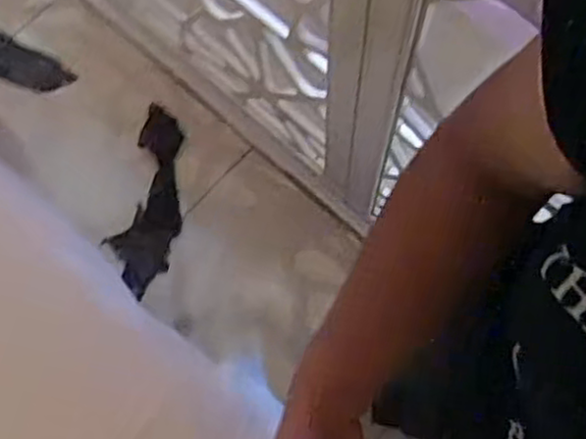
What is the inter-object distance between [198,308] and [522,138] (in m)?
1.085

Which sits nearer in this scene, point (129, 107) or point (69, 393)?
point (69, 393)

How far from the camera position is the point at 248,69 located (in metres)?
1.290

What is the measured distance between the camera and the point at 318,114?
124.1 cm

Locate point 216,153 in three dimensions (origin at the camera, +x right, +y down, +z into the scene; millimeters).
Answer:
(-151, -131, 1441)

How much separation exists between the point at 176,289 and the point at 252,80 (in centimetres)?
42.5

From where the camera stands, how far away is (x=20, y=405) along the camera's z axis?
38.46 inches

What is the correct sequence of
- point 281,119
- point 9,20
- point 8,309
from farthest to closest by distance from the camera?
point 9,20 > point 281,119 > point 8,309

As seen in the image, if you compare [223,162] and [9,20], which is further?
[9,20]

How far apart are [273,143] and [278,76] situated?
0.231 m

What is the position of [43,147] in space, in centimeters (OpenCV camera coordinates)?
(-50.5, -14.6, 148.5)

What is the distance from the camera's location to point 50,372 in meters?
0.994

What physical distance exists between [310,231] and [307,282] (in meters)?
0.101

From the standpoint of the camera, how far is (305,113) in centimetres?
125.8

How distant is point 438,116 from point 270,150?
1.960ft

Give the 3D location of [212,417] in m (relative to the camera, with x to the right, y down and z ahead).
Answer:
(-0.112, 0.277, 1.018)

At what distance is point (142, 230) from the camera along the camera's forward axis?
4.598 ft

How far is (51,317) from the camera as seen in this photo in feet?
3.270

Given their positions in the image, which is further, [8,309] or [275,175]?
[275,175]

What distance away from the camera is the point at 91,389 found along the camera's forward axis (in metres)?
1.005

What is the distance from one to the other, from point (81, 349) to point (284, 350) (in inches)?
13.31

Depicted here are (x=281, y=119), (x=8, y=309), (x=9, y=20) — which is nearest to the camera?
(x=8, y=309)

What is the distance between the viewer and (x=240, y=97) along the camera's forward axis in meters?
1.442
